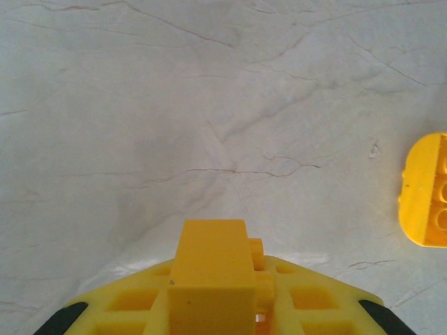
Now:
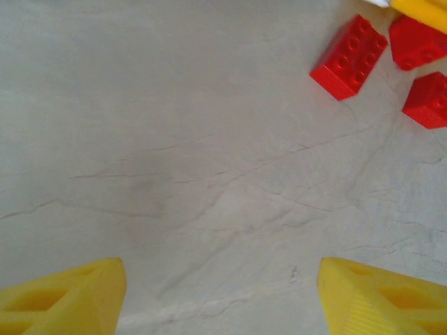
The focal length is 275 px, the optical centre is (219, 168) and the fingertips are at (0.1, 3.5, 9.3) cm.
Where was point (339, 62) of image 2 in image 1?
out of view
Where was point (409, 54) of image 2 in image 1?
out of view
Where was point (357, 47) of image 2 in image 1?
out of view
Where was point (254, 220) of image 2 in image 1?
[339, 76]
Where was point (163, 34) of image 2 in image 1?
out of view
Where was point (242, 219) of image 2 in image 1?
[325, 72]
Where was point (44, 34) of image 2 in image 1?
out of view
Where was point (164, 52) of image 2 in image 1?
out of view
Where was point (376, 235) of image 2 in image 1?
out of view
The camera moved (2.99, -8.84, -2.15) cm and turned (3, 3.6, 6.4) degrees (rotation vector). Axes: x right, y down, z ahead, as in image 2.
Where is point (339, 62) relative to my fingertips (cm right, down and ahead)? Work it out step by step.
Same point in image 1: out of view, so can't triangulate
Depth by eye ≈ 18.1 cm
Right of the camera ≈ 8.0 cm
Down from the camera ≈ -7.1 cm
From the fingertips = (right, down, depth) - fingertips = (8.0, -7.1, 18.1) - (0.1, 3.5, 9.3) = (7.9, -10.6, 8.8) cm
Between the fingers? no
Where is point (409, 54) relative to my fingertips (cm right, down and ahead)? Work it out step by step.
Same point in image 1: out of view, so can't triangulate
Depth by eye ≈ 20.4 cm
Right of the camera ≈ 14.3 cm
Down from the camera ≈ -8.6 cm
From the fingertips = (right, down, depth) - fingertips = (14.3, -8.6, 20.4) - (0.1, 3.5, 9.3) = (14.2, -12.1, 11.1) cm
Between the fingers? no
